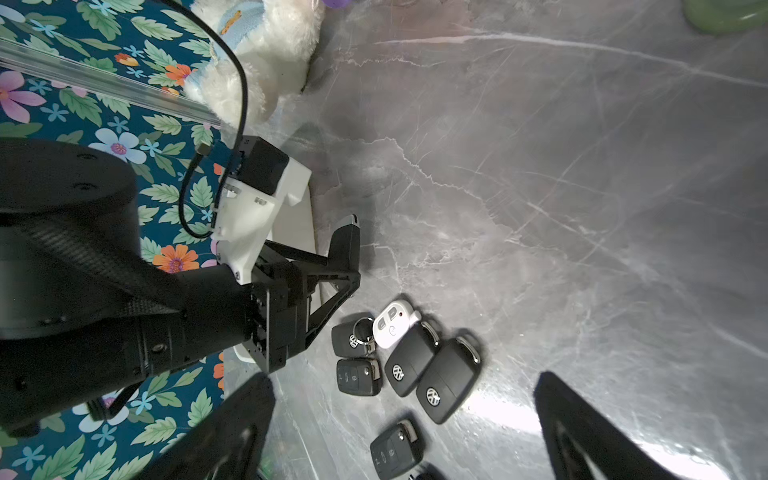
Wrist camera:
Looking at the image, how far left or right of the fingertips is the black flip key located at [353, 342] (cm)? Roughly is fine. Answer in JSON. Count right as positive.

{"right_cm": -4}

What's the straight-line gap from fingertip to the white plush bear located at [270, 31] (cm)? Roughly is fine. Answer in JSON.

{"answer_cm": 36}

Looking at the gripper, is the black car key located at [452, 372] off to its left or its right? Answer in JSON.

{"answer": "right"}

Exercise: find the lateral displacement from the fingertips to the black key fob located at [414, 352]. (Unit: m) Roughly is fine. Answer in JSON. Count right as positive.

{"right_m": 0.02}

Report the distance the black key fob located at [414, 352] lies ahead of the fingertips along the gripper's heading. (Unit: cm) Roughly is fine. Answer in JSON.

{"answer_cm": 10}

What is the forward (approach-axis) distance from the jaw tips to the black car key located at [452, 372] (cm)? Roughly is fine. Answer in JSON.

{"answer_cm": 8}

